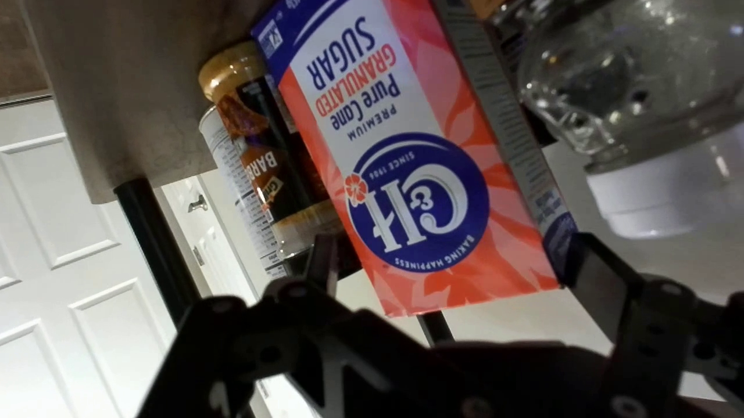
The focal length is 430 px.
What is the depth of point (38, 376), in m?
1.805
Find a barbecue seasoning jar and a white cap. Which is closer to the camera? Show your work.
Barbecue seasoning jar: pixel (239, 86), depth: about 22.8 cm
White cap: pixel (678, 190), depth: about 9.6 cm
Compare the depths: 9.6 < 22.8
Closer to the camera: white cap
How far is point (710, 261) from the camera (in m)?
0.384
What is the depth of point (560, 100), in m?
0.108
